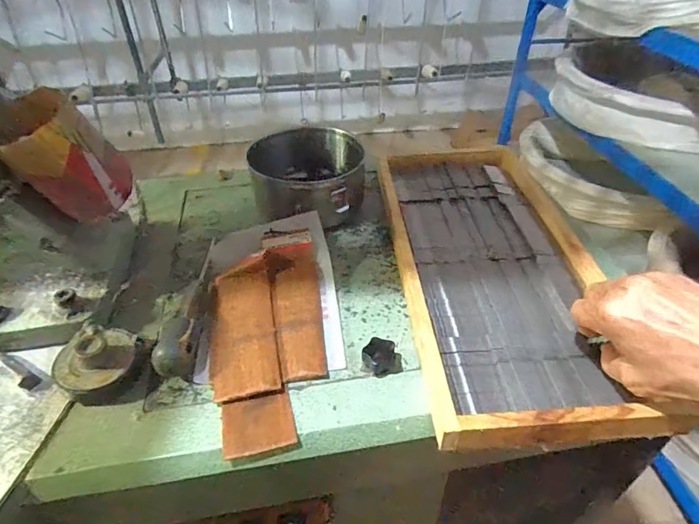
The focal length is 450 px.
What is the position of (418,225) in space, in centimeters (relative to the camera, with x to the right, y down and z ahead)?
(8.3, -4.4, 54.3)

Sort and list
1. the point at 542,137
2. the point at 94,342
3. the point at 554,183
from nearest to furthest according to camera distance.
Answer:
the point at 94,342 → the point at 554,183 → the point at 542,137

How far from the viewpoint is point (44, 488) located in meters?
0.331

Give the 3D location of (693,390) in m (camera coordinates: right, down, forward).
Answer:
(0.220, 0.082, 0.289)

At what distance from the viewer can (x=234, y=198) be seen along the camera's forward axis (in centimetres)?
65.0

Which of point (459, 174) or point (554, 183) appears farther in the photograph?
point (554, 183)

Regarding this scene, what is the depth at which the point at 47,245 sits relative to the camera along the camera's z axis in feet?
1.398

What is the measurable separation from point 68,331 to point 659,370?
0.493m

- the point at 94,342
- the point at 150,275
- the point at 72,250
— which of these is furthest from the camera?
the point at 150,275

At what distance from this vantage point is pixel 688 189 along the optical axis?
136.9 cm

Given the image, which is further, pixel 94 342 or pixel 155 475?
pixel 94 342

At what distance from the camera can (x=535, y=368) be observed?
15.20 inches

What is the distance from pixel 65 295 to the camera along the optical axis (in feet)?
1.367

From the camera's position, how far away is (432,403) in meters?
0.374

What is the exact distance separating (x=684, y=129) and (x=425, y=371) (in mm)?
1517

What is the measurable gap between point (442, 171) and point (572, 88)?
133.7 cm

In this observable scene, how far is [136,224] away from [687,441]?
1.683 metres

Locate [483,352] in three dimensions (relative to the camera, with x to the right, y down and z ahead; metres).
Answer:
(0.119, 0.081, 0.402)

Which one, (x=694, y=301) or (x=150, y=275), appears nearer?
(x=694, y=301)

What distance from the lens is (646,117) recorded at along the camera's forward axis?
1.467 metres

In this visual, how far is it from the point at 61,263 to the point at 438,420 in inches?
14.92

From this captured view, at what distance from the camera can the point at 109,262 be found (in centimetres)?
47.0

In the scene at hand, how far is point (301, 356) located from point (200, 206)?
31.8 centimetres
